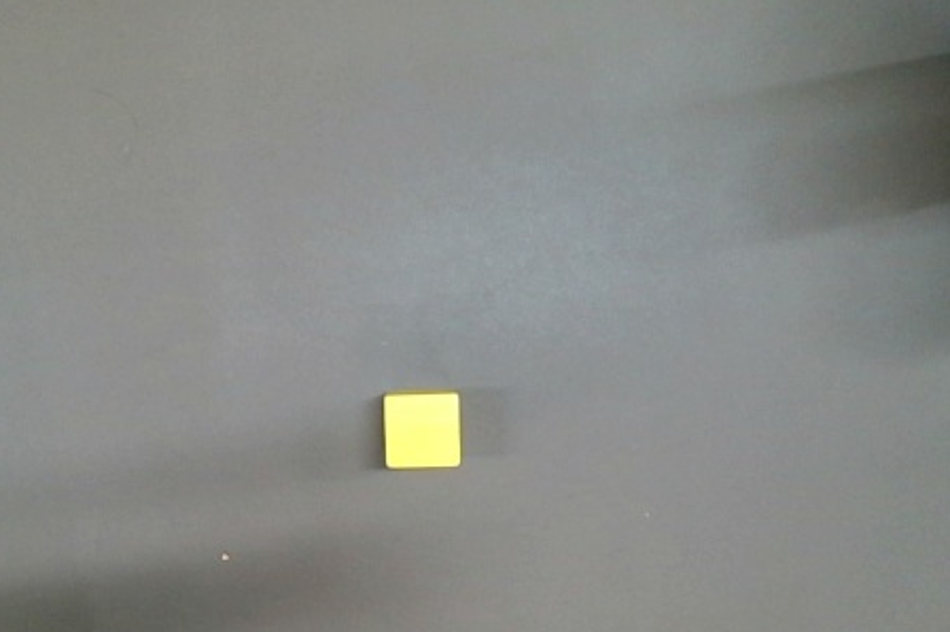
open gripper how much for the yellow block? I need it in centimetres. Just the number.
5.1

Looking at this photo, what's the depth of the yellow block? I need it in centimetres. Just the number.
56.1

